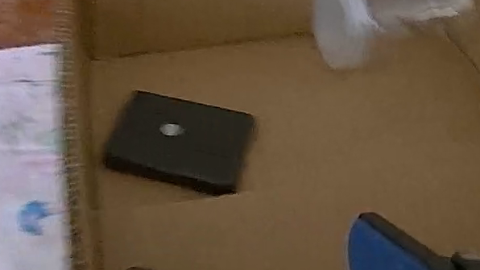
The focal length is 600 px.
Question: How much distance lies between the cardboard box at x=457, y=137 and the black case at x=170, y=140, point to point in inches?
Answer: 6.3in

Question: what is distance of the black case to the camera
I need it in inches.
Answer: 11.5in

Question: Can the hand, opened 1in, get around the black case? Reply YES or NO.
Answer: NO

